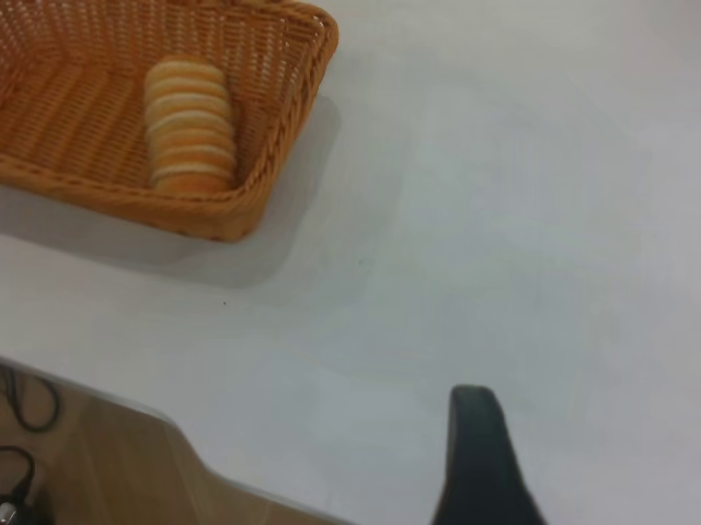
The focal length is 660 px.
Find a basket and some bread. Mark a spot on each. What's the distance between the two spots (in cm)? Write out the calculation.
Basket: pixel (77, 57), depth ~ 56.4 cm
Bread: pixel (188, 125), depth ~ 47.2 cm
Difference in the image plane ~ 13.7 cm
Depth difference = 56.4 - 47.2 = 9.2 cm
Total distance = sqrt(difference in the image plane**2 + depth difference**2) = sqrt(13.7**2 + 9.2**2) = 16.5 cm
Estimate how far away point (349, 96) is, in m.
0.566
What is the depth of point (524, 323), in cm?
46.5
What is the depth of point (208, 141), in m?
0.469
